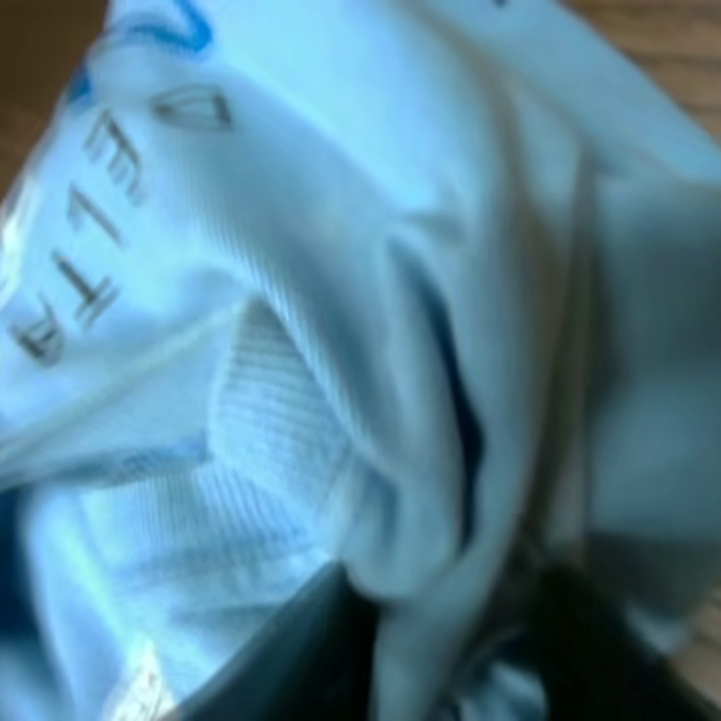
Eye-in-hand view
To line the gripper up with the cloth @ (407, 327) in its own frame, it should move 6 millimeters left and 35 millimeters up.
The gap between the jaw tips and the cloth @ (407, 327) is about 40 millimeters.
